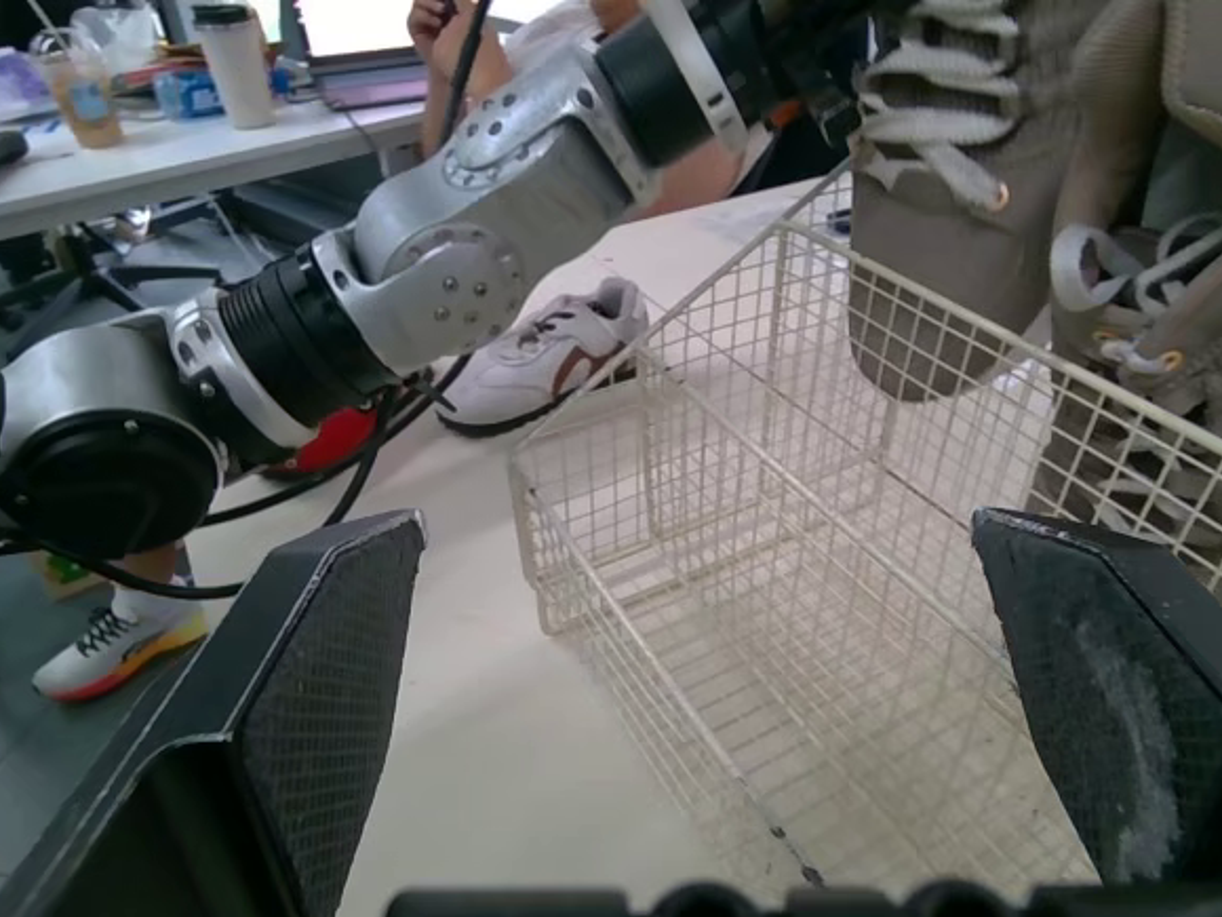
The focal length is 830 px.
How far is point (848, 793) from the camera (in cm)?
35.4
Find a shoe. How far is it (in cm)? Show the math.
Pixel: (555, 348)
Opposite edges: (448, 426), (639, 295)
Apparent size = √((639 − 448)² + (426 − 295)²) = 232 px
Actual size ≈ 15.8 cm
Depth = focal length × actual size / apparent size = 830 × 15.8 / 232 = 56.5 cm
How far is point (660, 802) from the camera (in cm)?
35.4
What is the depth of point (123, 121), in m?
1.185
